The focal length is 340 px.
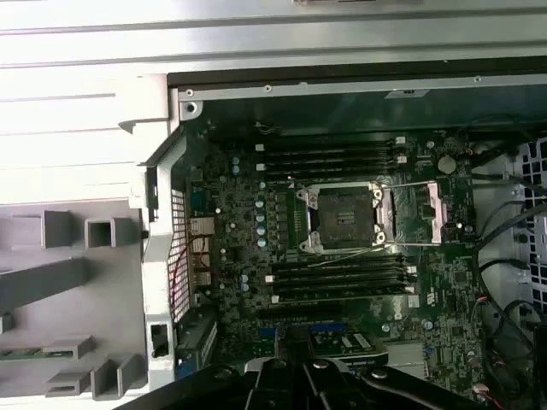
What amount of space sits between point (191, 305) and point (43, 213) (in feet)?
0.571

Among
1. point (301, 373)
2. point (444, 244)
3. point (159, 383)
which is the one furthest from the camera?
point (444, 244)

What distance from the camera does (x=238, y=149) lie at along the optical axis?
0.362 m

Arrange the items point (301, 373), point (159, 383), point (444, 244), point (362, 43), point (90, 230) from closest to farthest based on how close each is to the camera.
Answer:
point (301, 373)
point (159, 383)
point (90, 230)
point (444, 244)
point (362, 43)

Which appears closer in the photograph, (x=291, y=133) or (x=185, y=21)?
(x=291, y=133)

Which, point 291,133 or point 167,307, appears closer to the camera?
point 167,307

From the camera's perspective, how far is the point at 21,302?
272mm

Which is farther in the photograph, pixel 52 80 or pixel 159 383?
pixel 52 80

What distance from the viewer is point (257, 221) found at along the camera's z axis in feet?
1.182

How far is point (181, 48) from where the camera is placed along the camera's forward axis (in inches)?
15.21

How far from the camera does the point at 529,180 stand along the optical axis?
1.208ft

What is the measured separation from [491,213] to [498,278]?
0.075m

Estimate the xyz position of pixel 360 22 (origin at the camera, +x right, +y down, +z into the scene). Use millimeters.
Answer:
(104, -218, 394)

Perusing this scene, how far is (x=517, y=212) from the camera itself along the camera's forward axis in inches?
14.98

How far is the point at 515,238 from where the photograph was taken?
38.2 centimetres

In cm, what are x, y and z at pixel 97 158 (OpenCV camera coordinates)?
(-19.7, -5.7, 38.0)

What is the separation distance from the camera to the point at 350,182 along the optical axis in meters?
0.364

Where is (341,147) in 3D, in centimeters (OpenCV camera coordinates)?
(7.5, -6.6, 36.4)

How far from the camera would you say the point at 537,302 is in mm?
367

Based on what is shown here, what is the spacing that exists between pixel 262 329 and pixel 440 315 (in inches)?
7.59

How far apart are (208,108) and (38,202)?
27.4 cm

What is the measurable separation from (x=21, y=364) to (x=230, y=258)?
257mm

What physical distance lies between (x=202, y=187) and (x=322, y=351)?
19.9 cm
